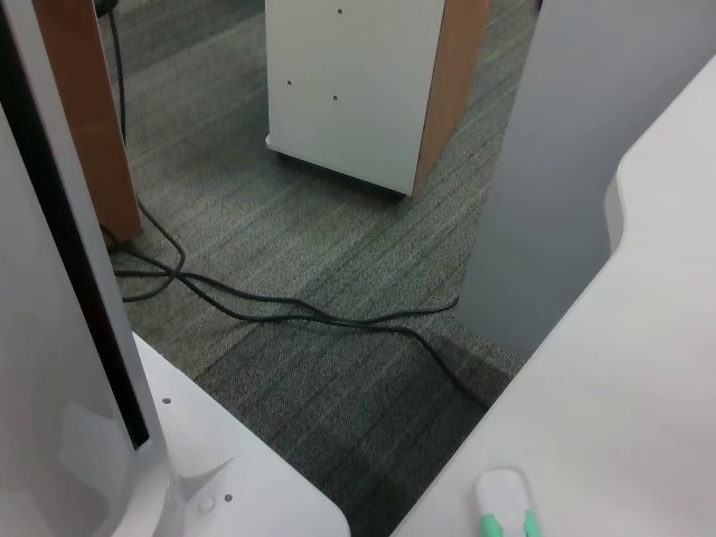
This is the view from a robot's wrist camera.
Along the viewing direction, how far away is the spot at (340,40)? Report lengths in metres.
1.250
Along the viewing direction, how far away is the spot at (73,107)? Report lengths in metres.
1.052
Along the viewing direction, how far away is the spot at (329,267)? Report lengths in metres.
1.318
